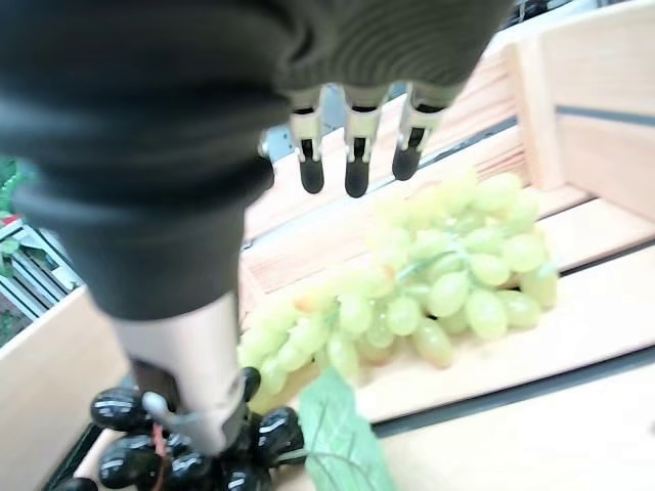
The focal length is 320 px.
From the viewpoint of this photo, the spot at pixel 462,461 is 14 cm away.
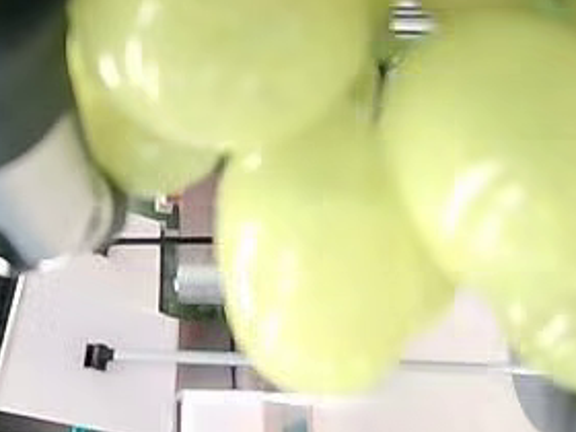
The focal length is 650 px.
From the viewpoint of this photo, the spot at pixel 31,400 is 117 cm away.
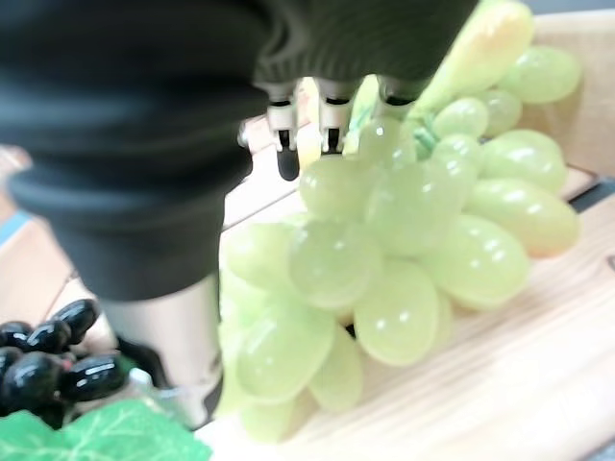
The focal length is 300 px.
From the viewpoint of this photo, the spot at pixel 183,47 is 4 cm away.
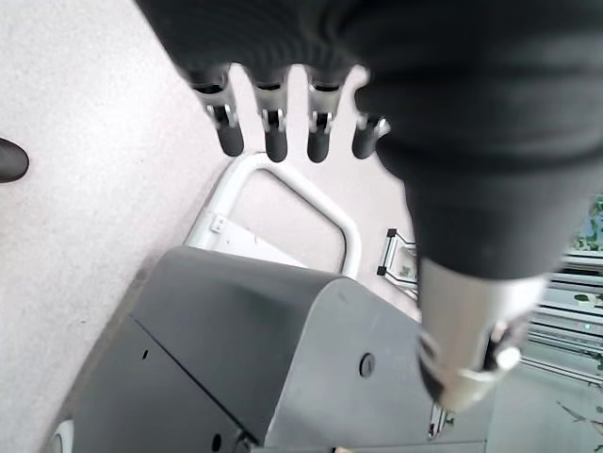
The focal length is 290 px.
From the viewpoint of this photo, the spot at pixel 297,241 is 82 cm away.
